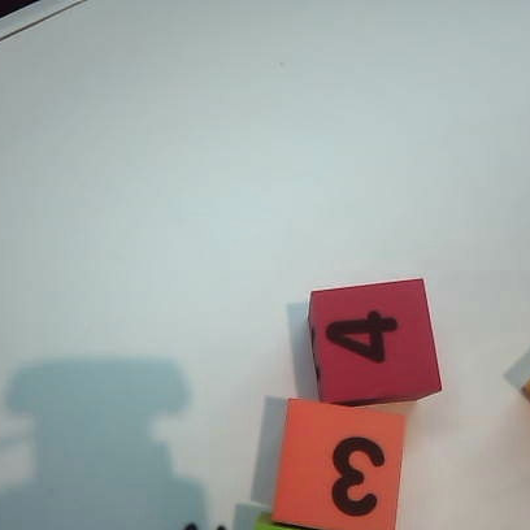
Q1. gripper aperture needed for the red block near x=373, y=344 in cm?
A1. ~5cm.

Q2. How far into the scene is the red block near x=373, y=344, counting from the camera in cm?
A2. ~26cm.

